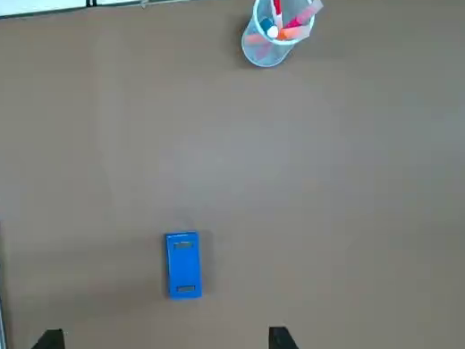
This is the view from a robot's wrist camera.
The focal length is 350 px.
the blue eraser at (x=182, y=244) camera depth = 56.1 centimeters
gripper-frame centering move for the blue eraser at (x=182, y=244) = left by 0.3 centimeters, then down by 5.1 centimeters
